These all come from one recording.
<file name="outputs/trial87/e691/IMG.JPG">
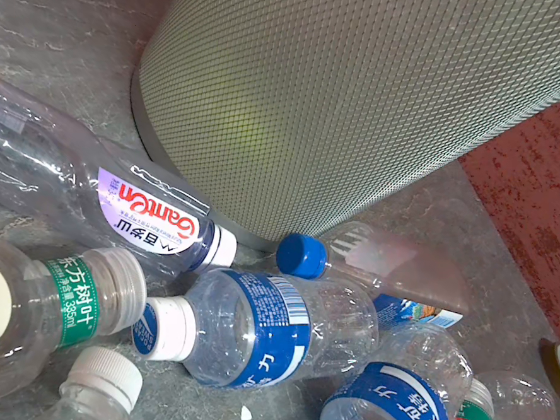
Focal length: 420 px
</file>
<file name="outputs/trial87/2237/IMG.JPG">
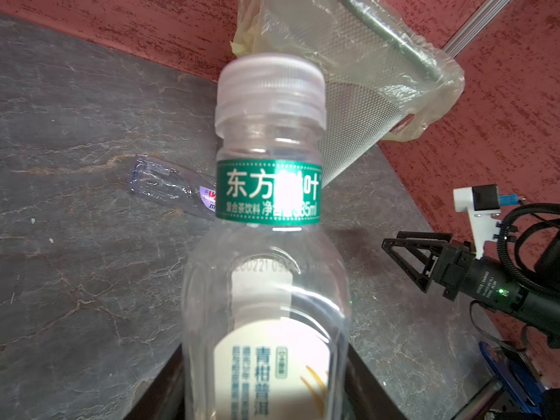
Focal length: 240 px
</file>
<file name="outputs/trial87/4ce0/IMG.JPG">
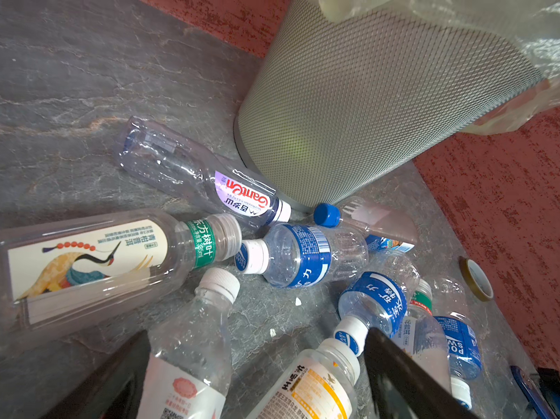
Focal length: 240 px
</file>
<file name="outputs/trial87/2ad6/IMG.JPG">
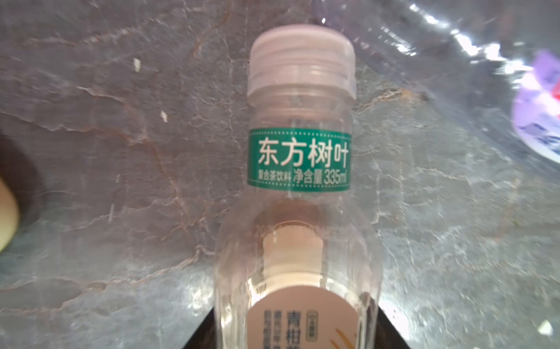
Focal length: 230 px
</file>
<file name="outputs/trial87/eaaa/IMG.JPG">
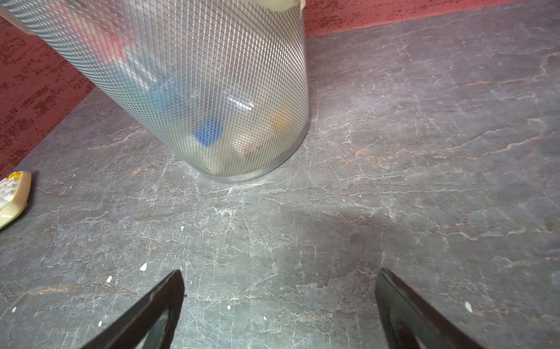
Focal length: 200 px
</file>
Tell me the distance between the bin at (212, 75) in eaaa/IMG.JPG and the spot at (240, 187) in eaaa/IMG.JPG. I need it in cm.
14.5

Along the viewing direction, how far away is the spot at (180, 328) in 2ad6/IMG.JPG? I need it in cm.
13.7

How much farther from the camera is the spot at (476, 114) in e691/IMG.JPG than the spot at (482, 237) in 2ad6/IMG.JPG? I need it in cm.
13.3

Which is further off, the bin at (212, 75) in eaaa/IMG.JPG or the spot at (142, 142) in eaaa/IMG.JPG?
spot at (142, 142) in eaaa/IMG.JPG

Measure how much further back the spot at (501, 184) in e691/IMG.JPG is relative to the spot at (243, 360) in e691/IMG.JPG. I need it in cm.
63.9

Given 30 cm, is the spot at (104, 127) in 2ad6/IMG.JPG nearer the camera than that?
Yes.

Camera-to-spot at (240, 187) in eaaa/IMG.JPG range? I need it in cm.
26.9

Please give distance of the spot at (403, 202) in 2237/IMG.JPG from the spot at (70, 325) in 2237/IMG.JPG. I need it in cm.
77.5

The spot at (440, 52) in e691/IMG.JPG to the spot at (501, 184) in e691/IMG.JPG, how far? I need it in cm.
67.5

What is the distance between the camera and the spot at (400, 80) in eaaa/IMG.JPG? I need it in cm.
29.5

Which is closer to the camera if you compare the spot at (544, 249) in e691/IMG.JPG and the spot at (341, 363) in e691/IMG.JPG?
spot at (341, 363) in e691/IMG.JPG

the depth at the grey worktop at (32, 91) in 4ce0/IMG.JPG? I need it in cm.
20.2

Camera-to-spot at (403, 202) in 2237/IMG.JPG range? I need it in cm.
73.0

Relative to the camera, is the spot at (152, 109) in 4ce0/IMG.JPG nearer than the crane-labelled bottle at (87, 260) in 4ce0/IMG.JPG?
No.

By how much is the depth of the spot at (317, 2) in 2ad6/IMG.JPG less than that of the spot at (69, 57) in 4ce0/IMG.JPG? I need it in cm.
11.2

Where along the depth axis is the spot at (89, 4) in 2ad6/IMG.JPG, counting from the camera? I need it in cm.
12.9

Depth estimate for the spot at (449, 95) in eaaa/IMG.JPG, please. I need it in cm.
25.9

